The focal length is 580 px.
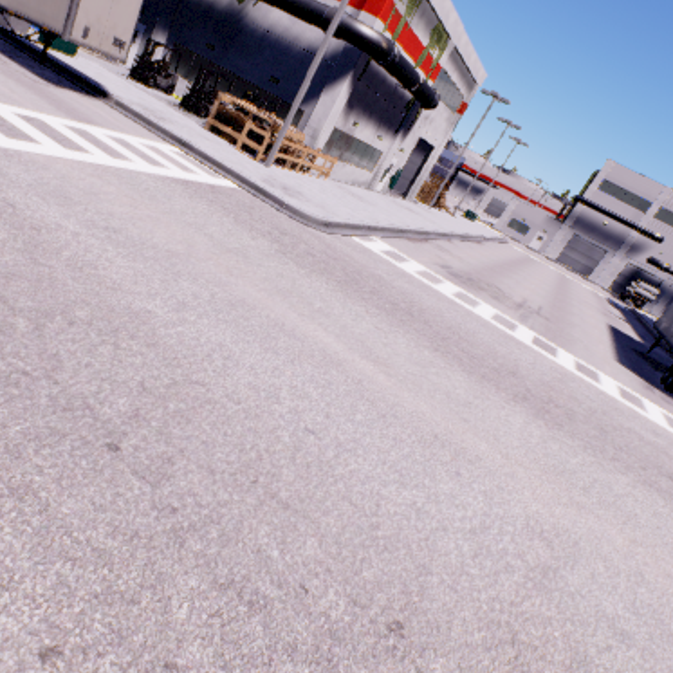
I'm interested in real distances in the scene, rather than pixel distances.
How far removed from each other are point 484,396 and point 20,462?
868cm

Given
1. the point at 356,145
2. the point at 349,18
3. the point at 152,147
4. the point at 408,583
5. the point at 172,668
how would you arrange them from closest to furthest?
the point at 172,668 → the point at 408,583 → the point at 152,147 → the point at 349,18 → the point at 356,145

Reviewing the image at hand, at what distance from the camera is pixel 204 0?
29.8 metres

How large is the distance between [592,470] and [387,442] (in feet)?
16.4

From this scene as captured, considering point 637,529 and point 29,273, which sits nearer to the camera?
point 29,273

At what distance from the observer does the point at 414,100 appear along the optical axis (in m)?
37.1

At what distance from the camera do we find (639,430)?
594 inches

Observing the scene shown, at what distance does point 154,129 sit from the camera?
1862 centimetres

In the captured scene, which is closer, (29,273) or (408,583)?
(408,583)

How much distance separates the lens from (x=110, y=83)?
21.8 metres

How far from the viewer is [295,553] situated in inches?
181

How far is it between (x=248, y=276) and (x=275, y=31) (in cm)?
2354

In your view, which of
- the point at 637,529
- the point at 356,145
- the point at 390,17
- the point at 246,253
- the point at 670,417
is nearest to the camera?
the point at 637,529

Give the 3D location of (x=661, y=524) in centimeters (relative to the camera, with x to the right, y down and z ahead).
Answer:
(500, 293, 975)

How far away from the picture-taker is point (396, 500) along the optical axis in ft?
20.1

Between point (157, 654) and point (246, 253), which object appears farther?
point (246, 253)

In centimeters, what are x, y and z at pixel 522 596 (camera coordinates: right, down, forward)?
(174, 248, 581)

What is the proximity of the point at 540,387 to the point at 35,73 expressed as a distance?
57.5 feet

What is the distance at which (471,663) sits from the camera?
15.1ft

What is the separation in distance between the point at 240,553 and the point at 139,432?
4.55 feet

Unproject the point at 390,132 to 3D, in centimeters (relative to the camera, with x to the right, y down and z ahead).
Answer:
(321, -1293, 3703)

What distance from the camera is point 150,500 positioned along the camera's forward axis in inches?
166

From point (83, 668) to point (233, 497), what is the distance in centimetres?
195
